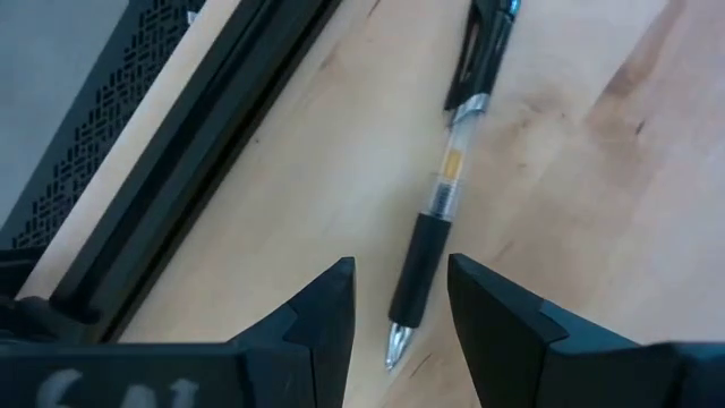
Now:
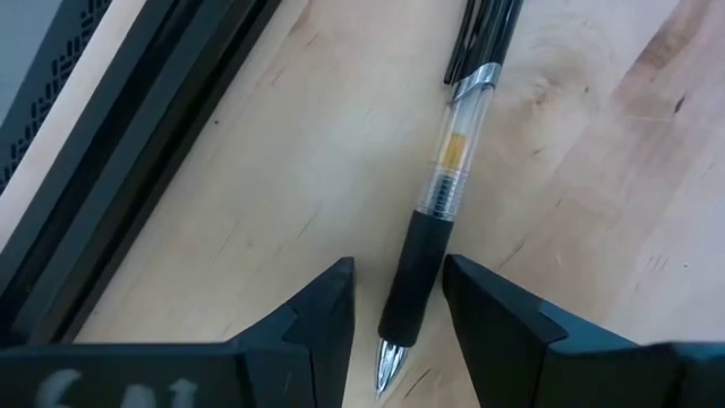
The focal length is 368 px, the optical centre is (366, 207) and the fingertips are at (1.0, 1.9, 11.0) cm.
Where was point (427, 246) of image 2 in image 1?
[430, 242]
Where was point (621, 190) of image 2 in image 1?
[594, 199]
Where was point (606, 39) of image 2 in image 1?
[578, 73]
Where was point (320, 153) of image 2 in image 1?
[340, 168]
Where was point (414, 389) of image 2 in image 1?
[419, 369]
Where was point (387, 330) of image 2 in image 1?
[396, 314]
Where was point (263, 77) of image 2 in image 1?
[297, 105]
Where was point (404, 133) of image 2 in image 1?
[412, 150]
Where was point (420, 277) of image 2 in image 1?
[423, 269]
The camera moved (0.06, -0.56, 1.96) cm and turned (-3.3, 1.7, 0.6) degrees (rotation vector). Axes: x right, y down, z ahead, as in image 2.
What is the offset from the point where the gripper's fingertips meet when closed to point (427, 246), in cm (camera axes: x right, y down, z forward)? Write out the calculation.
Match in image 1: (430, 242)
Lens distortion: small
Corrected for the turn = (430, 242) rotated by (3.3, -1.7, -0.6) degrees = (419, 220)
Parallax in y = 220 - 246 = -26 px
Pixels from centre = 220 - 207 = 13 px
Depth = (focal length · move down - pixels from centre · move ahead) / parallax = (368 · (-0.56) - 13 · 1.96) / (-26) = (-206.08 - 25.48) / (-26) = -231.56 / (-26) = 8.9 cm
Right of the camera = (x - centre x) · depth / focal length = (427 - 366) · 8.9 / 368 = 1.5 cm
Down from the camera = (y - centre y) · depth / focal length = (246 - 207) · 8.9 / 368 = 0.9 cm
Offset = (right, down, depth) - fingertips = (1.5, 0.9, 8.9) - (1.0, 1.9, 11.0) = (0.5, -1.0, -2.1) cm
Would the fingertips close on that exact spot? maybe
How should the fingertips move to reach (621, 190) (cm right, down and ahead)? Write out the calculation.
Match in image 1: (594, 199)
Lens distortion: small
Corrected for the turn = (594, 199) rotated by (3.3, -1.7, -0.6) degrees = (580, 176)
Parallax in x = 580 - 621 = -41 px
Pixels from centre = 580 - 366 = 214 px
Depth = (focal length · move right - pixels from centre · move ahead) / parallax = (368 · 0.06 - 214 · 1.96) / (-41) = (22.08 - 419.44) / (-41) = -397.36 / (-41) = 9.7 cm
Right of the camera = (x - centre x) · depth / focal length = (621 - 366) · 9.7 / 368 = 6.7 cm
Down from the camera = (y - centre y) · depth / focal length = (190 - 207) · 9.7 / 368 = -0.4 cm
Offset = (right, down, depth) - fingertips = (6.7, -0.4, 9.7) - (1.0, 1.9, 11.0) = (5.7, -2.3, -1.3) cm
Would the fingertips close on that exact spot? no
